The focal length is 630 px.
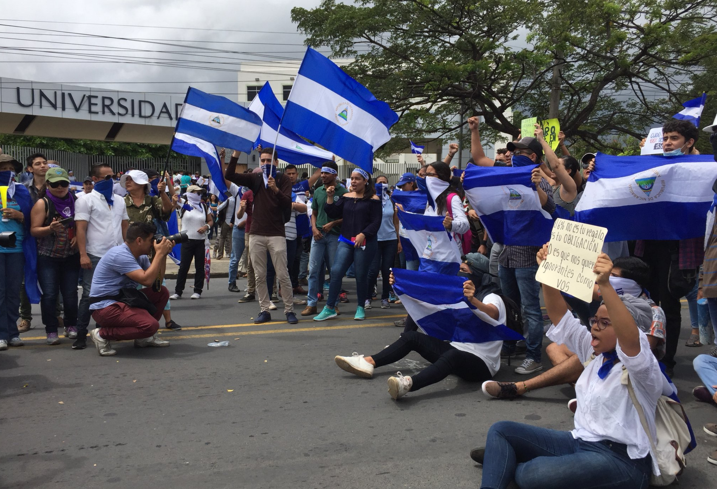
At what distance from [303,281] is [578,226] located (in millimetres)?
8345

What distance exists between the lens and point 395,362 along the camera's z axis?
233 inches

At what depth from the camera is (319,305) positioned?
9492 millimetres

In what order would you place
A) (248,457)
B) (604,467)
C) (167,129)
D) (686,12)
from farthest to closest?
1. (167,129)
2. (686,12)
3. (248,457)
4. (604,467)

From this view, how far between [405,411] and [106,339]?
325 cm

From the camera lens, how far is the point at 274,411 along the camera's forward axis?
15.7 feet

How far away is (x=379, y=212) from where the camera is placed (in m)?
8.16

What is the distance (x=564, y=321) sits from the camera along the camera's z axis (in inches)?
143

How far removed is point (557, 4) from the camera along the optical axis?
1709cm

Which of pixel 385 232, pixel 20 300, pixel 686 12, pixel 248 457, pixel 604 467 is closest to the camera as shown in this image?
pixel 604 467

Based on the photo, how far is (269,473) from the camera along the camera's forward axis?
12.3 ft

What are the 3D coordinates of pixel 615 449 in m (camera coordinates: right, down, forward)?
(1.29, 1.03, 3.17)

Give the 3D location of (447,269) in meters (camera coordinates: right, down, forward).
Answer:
(0.94, 0.26, 6.64)

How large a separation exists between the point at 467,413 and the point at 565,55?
15.6 meters

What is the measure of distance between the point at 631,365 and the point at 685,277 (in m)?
2.67

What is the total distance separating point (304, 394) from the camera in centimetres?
517

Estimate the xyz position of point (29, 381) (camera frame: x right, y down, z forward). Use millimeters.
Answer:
(-2850, 1191, 5465)

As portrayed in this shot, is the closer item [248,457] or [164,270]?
[248,457]

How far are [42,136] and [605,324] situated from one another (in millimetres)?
36327

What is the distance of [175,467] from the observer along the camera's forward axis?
3.82 meters

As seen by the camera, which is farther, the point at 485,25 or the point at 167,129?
the point at 167,129

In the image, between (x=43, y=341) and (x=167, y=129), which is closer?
(x=43, y=341)

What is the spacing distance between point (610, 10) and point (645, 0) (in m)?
1.82
